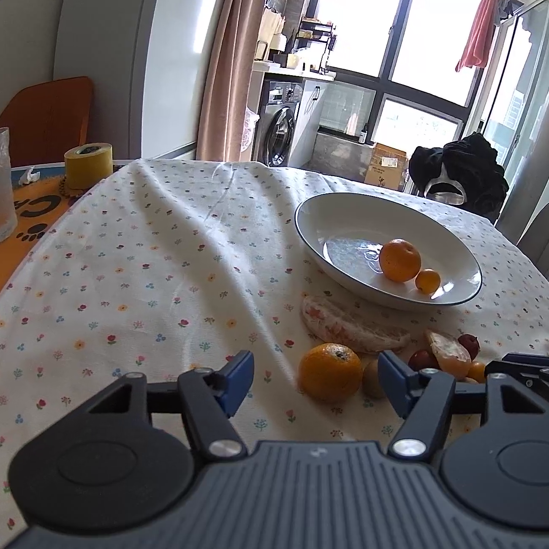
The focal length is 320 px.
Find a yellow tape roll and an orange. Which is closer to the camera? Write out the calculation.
Yellow tape roll: at (87, 162), depth ~ 33.1 cm
Orange: at (331, 372), depth ~ 18.1 cm
Compare the depths: 18.1 < 33.1
Closer to the camera: orange
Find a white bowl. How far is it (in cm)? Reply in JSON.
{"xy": [345, 229], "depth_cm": 36.4}
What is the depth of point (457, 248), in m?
0.349
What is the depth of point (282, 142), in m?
1.874
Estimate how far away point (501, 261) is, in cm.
43.2
